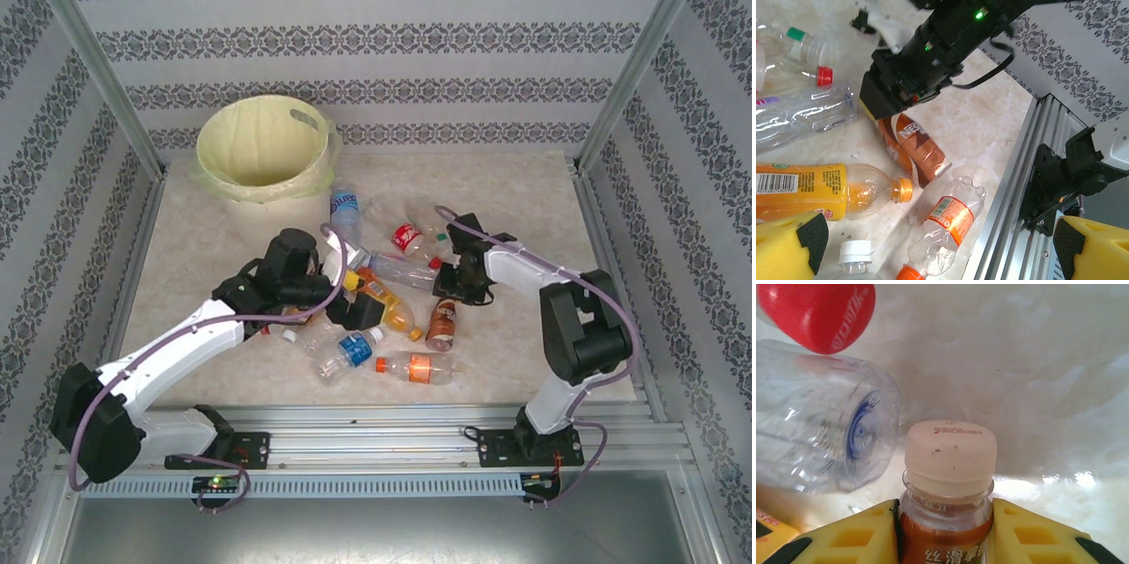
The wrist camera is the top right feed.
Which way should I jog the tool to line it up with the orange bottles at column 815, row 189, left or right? left
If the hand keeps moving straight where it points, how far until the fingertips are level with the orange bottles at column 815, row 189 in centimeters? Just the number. 10.7
